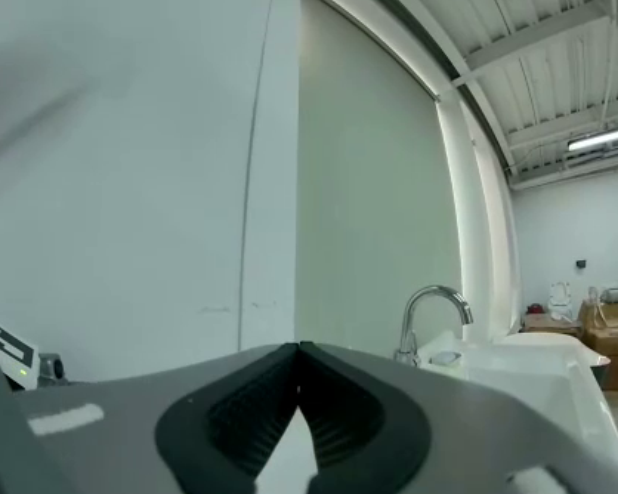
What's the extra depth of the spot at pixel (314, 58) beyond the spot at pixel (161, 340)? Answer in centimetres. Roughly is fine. 49
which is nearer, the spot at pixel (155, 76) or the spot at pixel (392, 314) spot at pixel (155, 76)
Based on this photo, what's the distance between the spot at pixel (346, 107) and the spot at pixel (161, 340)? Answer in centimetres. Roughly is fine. 96
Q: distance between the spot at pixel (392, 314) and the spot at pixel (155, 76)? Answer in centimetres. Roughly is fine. 100
